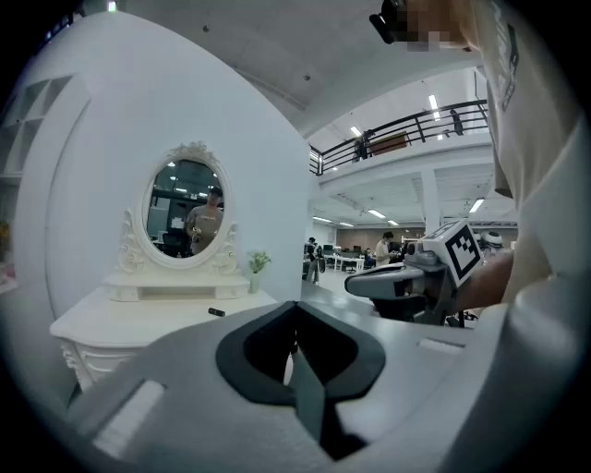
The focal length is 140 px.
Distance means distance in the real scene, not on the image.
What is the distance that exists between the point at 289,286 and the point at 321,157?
12.245ft

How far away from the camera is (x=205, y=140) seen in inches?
26.15

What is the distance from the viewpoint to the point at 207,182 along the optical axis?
2.398 feet

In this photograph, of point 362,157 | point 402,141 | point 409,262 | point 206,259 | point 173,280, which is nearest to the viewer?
point 409,262

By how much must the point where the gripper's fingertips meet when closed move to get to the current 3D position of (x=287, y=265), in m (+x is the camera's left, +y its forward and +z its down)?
(0.064, 0.990, 0.199)

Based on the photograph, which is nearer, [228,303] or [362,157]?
[228,303]

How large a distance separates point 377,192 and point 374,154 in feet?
3.456

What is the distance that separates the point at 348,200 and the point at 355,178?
1250 mm

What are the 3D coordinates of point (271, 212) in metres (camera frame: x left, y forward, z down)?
(0.165, 1.003, -0.156)

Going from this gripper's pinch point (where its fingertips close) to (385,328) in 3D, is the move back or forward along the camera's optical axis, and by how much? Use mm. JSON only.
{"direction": "back", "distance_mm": 59}

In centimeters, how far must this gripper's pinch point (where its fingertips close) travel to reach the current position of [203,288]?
76.1

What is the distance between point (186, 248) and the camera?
0.670 metres

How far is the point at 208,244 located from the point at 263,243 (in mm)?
360

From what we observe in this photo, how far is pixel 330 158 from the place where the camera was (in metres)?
3.633

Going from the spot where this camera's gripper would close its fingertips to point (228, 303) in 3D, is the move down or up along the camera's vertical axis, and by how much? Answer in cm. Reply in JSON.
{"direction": "down", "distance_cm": 30.0}

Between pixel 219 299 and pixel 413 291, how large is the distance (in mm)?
798

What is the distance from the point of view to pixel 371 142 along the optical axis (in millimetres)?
2879

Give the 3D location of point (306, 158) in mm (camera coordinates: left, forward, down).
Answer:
(-112, 1251, -736)

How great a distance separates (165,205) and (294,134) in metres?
1.189

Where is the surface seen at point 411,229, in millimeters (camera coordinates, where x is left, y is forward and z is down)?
(-4846, 4794, -193)

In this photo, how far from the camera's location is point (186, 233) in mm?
679

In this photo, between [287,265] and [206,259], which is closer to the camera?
[206,259]

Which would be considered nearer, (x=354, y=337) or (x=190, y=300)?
(x=354, y=337)

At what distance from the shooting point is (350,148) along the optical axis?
3202 mm

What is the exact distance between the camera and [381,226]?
16.199ft

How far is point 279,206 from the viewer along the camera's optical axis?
1046 mm

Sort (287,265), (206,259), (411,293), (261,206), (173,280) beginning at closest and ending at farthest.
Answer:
(411,293) → (173,280) → (206,259) → (261,206) → (287,265)
